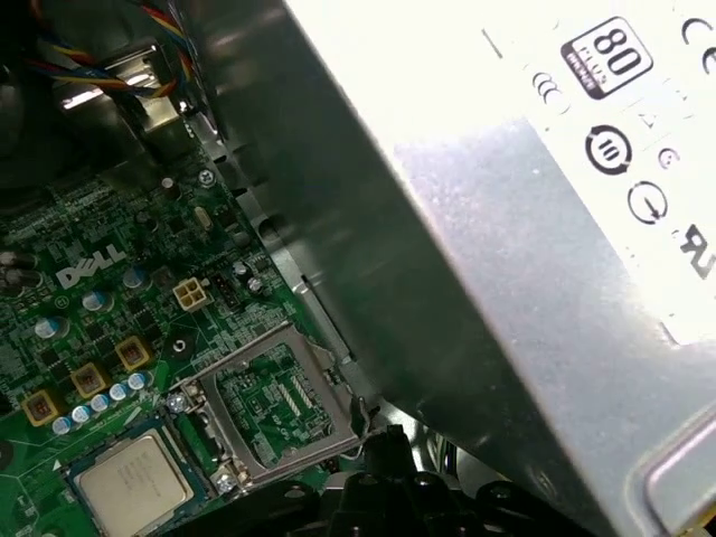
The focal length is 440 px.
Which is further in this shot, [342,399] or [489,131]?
[342,399]

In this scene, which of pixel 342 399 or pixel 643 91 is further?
pixel 342 399

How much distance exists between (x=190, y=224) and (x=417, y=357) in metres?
0.13

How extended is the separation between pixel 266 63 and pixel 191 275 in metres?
0.13

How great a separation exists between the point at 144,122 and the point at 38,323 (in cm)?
8.5

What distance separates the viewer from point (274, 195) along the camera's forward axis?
14.5 centimetres

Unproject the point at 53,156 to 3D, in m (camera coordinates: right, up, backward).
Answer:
(-0.086, 0.033, -0.124)

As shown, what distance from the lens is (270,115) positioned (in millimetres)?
91

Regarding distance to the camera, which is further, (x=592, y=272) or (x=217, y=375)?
(x=217, y=375)

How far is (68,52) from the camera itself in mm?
132

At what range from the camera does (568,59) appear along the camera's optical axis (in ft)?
0.19

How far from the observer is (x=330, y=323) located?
0.19 meters

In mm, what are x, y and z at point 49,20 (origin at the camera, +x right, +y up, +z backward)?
(-85, 70, -121)

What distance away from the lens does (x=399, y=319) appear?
0.09m

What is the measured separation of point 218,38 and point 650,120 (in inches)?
3.25

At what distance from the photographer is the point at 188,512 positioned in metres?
0.17

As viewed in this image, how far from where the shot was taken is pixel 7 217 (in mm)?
175
